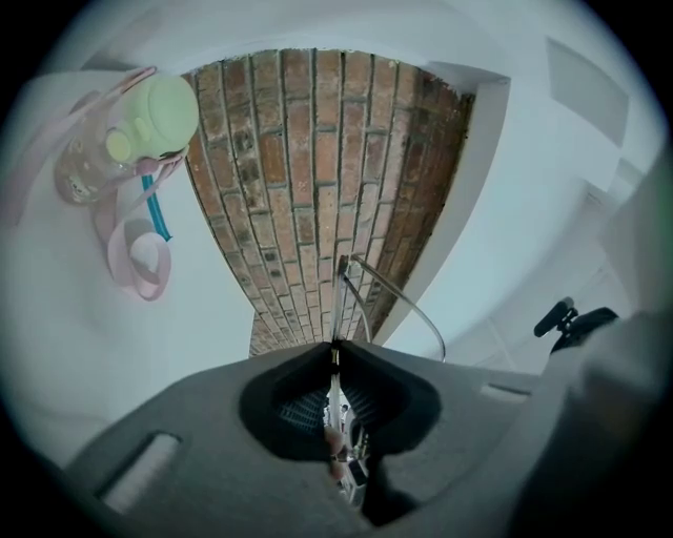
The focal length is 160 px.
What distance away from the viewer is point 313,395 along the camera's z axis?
7.9cm

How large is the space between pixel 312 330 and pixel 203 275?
0.71m

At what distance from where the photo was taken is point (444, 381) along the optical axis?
0.150ft

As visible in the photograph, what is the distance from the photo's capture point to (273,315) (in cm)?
71.9

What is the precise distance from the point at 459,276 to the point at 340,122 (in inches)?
22.33

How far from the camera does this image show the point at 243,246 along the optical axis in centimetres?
42.9

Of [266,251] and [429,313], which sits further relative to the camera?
[429,313]

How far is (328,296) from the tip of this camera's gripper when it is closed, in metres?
0.59

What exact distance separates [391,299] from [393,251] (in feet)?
1.23

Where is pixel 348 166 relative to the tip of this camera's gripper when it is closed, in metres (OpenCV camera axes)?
(0.022, -0.290, 0.228)

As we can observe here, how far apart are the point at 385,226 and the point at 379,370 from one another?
1.557 ft

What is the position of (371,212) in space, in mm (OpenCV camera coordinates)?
(103, -157, 440)

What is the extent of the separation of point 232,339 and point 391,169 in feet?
2.29

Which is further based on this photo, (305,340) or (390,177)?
(305,340)

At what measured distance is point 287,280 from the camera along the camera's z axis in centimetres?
56.6

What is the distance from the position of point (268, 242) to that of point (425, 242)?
556 mm

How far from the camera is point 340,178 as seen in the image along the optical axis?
0.35 m

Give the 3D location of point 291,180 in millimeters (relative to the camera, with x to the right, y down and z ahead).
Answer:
(-103, -202, 336)

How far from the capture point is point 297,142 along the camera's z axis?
0.28 meters

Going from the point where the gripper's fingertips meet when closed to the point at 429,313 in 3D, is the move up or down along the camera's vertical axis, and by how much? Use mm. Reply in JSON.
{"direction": "down", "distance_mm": 157}

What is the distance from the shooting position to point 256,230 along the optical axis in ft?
1.33

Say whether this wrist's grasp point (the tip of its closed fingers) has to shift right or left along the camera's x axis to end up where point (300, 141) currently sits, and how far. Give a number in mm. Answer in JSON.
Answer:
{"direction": "left", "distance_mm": 84}

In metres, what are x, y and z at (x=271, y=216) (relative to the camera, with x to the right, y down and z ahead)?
(-0.168, -0.131, 0.389)

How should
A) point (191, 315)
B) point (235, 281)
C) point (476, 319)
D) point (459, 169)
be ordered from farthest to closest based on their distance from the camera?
point (476, 319) → point (235, 281) → point (459, 169) → point (191, 315)

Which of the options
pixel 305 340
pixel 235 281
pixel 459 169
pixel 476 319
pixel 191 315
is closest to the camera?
pixel 191 315

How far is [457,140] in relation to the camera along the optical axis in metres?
0.30
